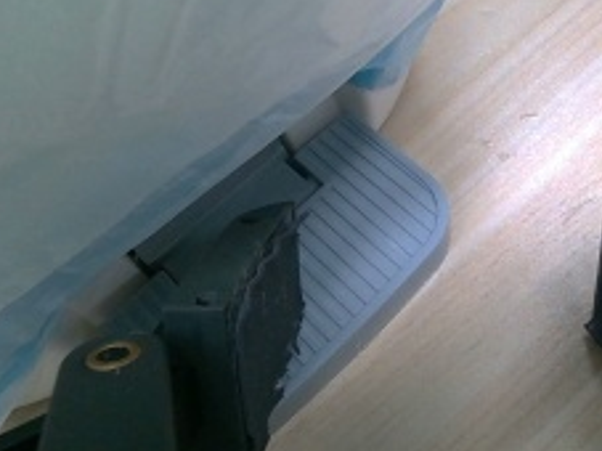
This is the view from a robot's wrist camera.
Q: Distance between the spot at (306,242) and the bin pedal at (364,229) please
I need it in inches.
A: Approx. 0.5 in
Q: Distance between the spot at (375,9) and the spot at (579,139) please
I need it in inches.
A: Approx. 2.5 in
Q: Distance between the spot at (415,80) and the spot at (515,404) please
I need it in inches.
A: Approx. 3.4 in
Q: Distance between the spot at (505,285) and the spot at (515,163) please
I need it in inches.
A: Approx. 1.2 in
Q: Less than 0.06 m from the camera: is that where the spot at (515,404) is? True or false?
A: False
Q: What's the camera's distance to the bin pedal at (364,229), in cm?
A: Approx. 11.8 cm
